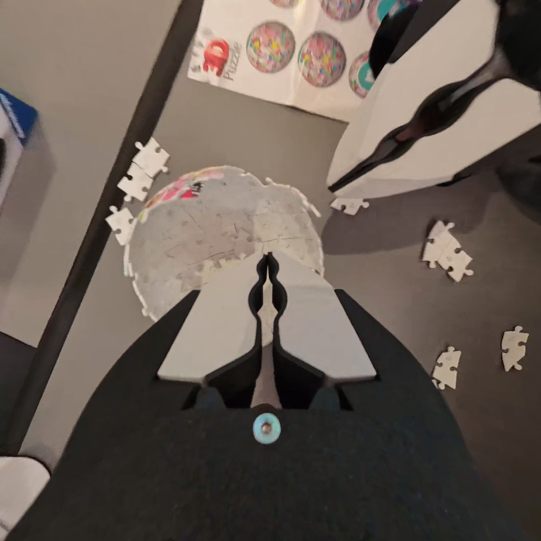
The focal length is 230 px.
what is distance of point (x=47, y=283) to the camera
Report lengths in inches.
9 inches

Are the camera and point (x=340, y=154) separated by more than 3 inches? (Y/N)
Y

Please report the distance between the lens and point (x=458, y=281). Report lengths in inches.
9 inches

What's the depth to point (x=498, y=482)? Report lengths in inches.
10 inches

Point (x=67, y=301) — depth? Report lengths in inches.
9 inches

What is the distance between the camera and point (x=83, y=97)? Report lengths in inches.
9 inches

